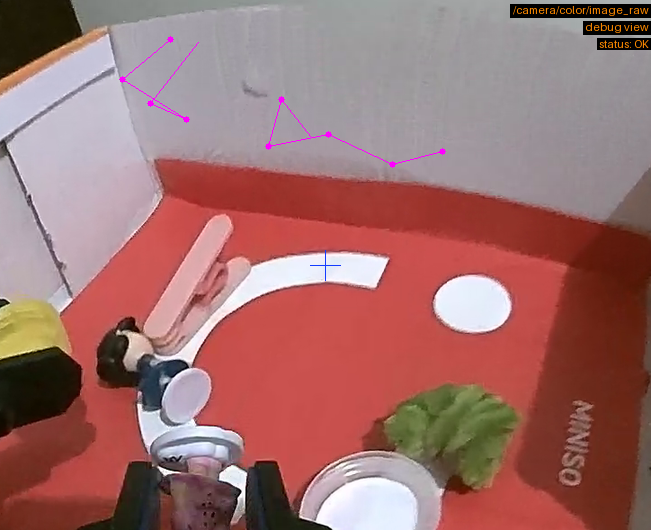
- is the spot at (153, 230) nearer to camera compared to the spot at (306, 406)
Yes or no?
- No.
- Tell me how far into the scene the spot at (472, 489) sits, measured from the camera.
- 0.163 m.
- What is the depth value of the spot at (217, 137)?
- 0.269 m.
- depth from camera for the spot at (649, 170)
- 0.189 m.
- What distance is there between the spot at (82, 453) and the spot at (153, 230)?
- 0.138 m.
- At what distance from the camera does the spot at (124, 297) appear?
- 0.250 m.
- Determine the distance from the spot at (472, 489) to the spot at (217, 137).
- 0.198 m.
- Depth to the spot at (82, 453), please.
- 0.183 m.
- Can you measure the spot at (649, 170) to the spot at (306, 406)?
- 0.162 m.
